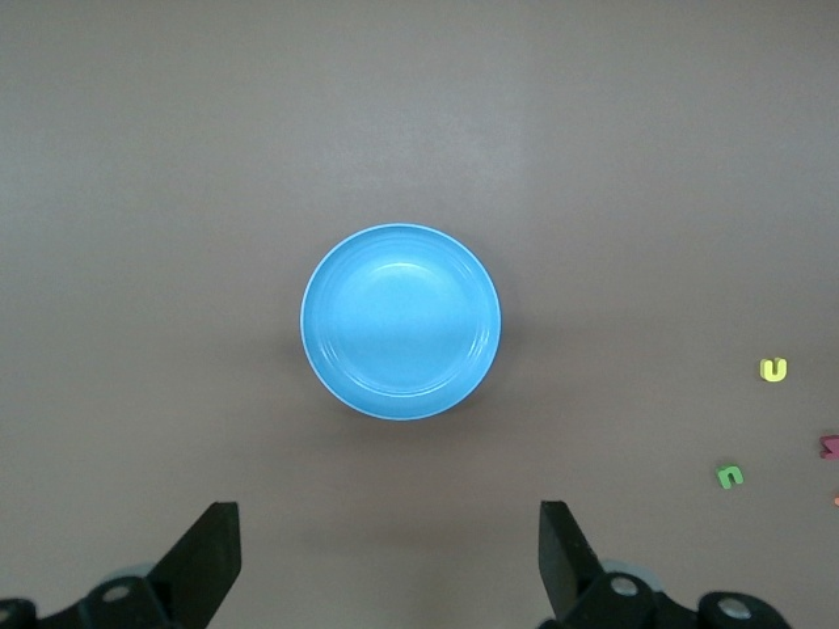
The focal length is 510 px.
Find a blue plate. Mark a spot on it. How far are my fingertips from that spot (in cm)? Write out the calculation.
Where the fingertips would meet: at (391, 512), depth ≈ 16.4 cm
Blue plate: at (401, 323), depth ≈ 51.9 cm
Ahead = object depth − fingertip depth = 51.9 − 16.4 = 35.5 cm
Right of the fingertips ≈ -1.2 cm
Down from the fingertips ≈ -5.9 cm
Total distance = √(ahead² + right² + down²) = √(35.5² + (-1.2)² + (-5.9)²) = 36.0 cm
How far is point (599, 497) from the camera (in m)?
0.56
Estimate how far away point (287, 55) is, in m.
0.48
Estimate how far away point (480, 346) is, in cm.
51.3
